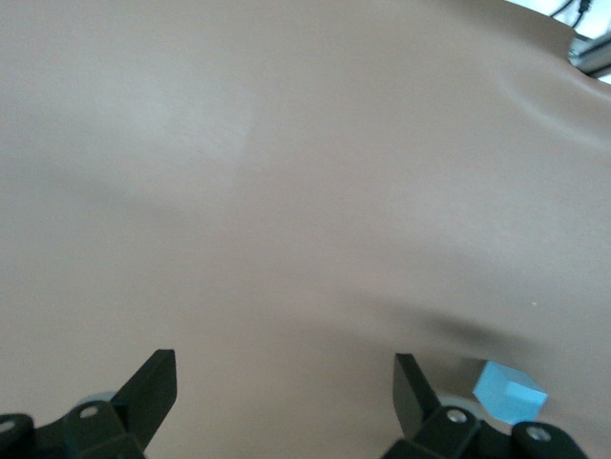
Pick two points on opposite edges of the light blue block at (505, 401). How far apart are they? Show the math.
Real size ≈ 7.9 cm
Edge pixels: (498, 419), (520, 371)
Size in pixels = √((520 − 498)² + (419 − 371)²) = 53 px
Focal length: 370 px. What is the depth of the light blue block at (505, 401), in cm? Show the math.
Distance from the camera = focal length × real size ÷ size in pixels = 370 × 7.9 ÷ 53 = 55.2 cm
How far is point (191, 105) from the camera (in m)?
0.523
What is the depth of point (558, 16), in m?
0.483
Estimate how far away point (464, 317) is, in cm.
54.9
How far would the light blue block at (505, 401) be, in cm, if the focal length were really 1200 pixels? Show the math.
Distance from the camera = focal length × real size ÷ size in pixels = 1200 × 7.9 ÷ 53 = 178.9 cm
